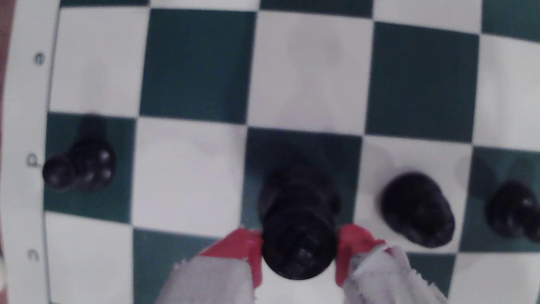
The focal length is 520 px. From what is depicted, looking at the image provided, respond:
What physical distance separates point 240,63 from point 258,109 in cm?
1.6

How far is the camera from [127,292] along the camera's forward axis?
0.565 ft

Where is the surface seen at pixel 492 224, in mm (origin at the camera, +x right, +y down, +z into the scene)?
(75, 25, 159)

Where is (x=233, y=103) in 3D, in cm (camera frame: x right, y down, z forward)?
(-1.2, -1.6, 16.4)

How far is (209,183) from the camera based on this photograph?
0.546ft

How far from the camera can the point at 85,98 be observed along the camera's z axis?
168mm

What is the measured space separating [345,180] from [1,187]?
0.13 meters

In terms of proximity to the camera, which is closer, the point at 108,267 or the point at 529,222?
the point at 529,222

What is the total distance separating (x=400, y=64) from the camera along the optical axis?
15.8cm

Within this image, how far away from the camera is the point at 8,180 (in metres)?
0.17

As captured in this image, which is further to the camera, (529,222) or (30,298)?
(30,298)

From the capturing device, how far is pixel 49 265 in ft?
0.57

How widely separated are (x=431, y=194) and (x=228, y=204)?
2.58 inches

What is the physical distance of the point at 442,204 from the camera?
0.13 m

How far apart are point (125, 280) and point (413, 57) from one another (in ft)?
0.41

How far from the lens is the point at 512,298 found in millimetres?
162

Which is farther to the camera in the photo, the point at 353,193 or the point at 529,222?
the point at 353,193

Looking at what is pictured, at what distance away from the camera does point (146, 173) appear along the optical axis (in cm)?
16.8

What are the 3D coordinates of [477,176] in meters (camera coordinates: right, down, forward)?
(0.069, 0.008, 0.159)

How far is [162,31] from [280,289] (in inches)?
3.72

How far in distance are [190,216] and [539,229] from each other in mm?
112
